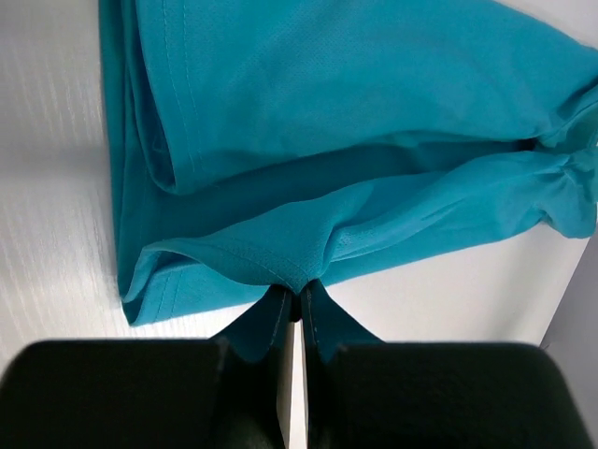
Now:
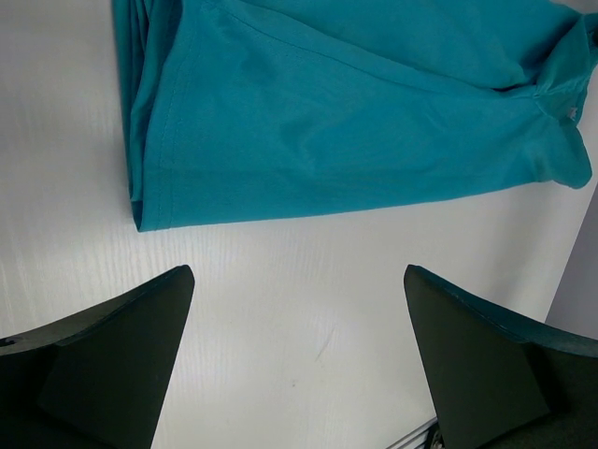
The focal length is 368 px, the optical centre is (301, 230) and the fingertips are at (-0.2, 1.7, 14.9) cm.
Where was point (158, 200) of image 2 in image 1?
[159, 302]
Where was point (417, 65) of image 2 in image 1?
[441, 122]
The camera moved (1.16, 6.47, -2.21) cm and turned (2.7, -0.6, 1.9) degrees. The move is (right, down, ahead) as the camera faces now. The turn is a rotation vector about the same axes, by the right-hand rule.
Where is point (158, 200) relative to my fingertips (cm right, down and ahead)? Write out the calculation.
Same point in image 1: (159, 302)
Lens distortion: small
Without the rotation = (159, 302) rotated by (-2.7, 0.6, -1.9) degrees = (165, 325)
Shift in y = 325 − 200 = 125 px
Pixels from centre = 325 − 230 = 95 px
Depth = (focal length × move down − pixels from centre × move ahead) / shift = (368 × 6.47 − 95 × (-2.21)) / 125 = (2380.96 − (-209.95)) / 125 = 2590.91 / 125 = 20.7 cm
Right of the camera = (x − centre x) × depth / focal length = (158 − 301) × 20.7 / 368 = -8.0 cm
Down from the camera = (y − centre y) × depth / focal length = (200 − 230) × 20.7 / 368 = -1.7 cm
From the fingertips = (right, down, depth) − fingertips = (-8.0, -1.7, 20.7) − (-0.2, 1.7, 14.9) = (-7.8, -3.4, 5.8) cm
Between the fingers? no
